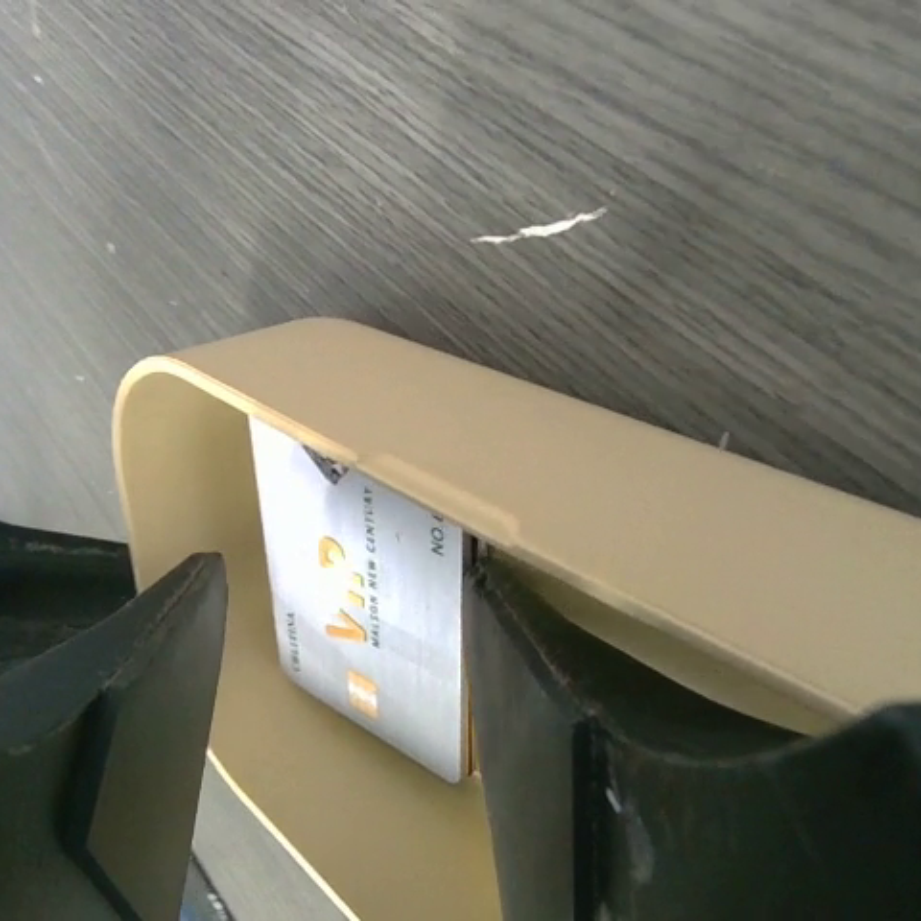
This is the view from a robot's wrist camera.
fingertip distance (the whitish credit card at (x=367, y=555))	0.6 centimeters
